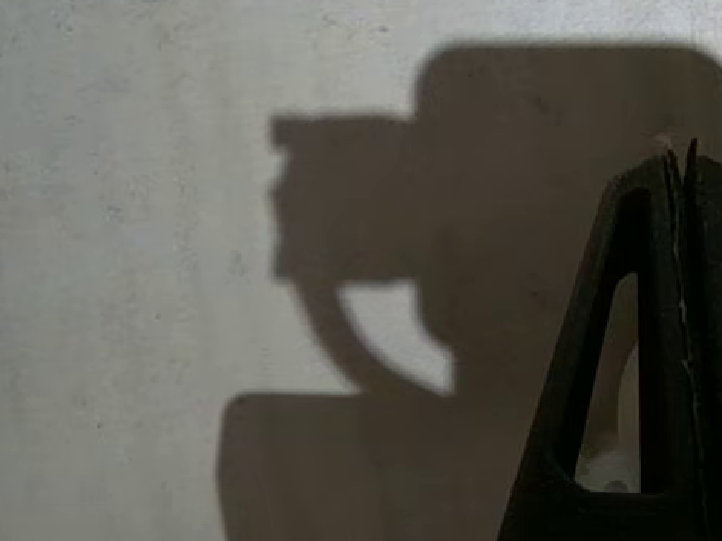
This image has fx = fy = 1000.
<question>Give me the range from the camera to pixel [541, 222]. No need to be exact. Tell me briefly.</question>
<answer>Approximately 0.14 meters.</answer>
<question>Could you estimate how far pixel [564, 173] is from the camera? No need to be exact. Tell me briefly.</question>
<answer>0.14 meters or so.</answer>
<question>I'm trying to tell which is farther from the camera, pixel [698, 385] or pixel [296, 506]. Tell me briefly.</question>
<answer>My answer is pixel [296, 506].</answer>
<question>Camera-to-pixel [587, 166] range? No need to be exact. Tell me briefly.</question>
<answer>It's roughly 0.14 meters from the lens.</answer>
<question>Find the depth of pixel [88, 295]. No need to be exact. Tell me briefly.</question>
<answer>It's 0.16 meters away.</answer>
